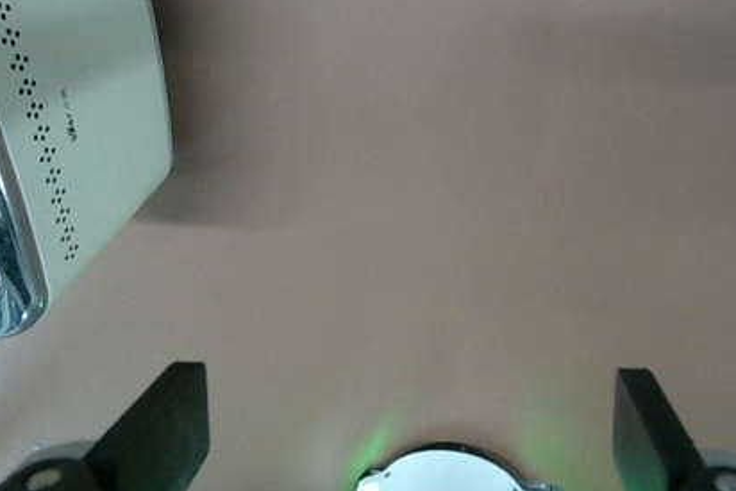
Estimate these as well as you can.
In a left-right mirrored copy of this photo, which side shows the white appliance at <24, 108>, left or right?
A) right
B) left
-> A
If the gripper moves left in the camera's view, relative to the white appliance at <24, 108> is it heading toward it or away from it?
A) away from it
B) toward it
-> B
